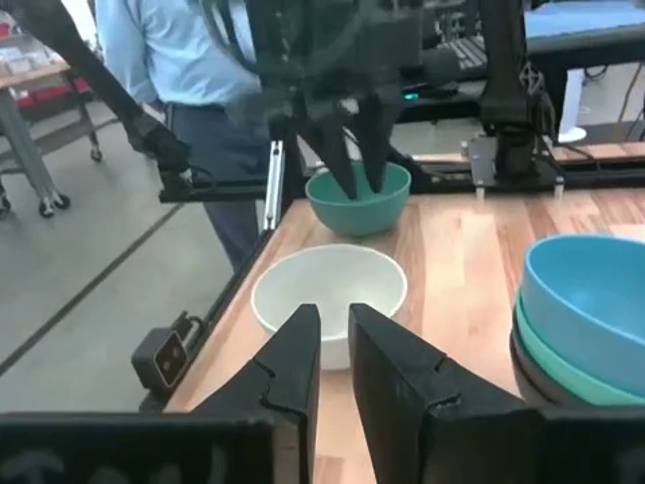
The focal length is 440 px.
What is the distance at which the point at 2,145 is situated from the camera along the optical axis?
127.56 inches

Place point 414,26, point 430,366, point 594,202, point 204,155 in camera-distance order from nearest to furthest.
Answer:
1. point 430,366
2. point 414,26
3. point 594,202
4. point 204,155

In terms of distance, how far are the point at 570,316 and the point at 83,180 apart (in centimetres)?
420.4

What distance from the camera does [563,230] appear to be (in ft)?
1.91

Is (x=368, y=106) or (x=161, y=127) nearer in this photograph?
(x=368, y=106)

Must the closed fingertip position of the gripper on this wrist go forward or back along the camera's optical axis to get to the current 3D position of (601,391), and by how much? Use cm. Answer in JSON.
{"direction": "forward", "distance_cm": 13.9}

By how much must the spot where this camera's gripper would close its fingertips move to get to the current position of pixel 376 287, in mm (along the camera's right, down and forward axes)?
(53, 28, 346)

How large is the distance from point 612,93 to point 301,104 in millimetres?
3718

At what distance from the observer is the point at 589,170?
700 mm

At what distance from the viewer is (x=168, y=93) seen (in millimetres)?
1169

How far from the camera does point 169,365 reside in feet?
1.35

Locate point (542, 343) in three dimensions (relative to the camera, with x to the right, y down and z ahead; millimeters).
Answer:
(136, 63, 280)

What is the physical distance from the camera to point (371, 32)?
0.944 ft

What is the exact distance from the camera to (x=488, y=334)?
0.44 metres

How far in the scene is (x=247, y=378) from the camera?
6.6cm

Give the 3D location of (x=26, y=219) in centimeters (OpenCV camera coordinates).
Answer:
(-226.1, -16.9, 314.5)

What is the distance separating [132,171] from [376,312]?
13.484ft

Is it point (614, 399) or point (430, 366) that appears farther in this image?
point (614, 399)

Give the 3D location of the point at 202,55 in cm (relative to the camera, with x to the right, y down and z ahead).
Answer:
(-31.6, -48.7, 112.0)

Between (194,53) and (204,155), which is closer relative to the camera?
(194,53)

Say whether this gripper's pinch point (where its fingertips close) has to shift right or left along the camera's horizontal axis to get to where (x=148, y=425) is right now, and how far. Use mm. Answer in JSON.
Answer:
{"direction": "left", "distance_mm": 16}

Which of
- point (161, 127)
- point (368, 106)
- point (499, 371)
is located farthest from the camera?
point (161, 127)

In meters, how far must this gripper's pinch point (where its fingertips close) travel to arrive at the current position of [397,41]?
0.24

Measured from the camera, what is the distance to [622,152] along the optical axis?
73.3 centimetres

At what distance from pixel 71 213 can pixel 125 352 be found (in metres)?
1.87

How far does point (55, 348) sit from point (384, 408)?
7.063 feet

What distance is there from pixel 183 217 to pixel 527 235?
254.7 cm
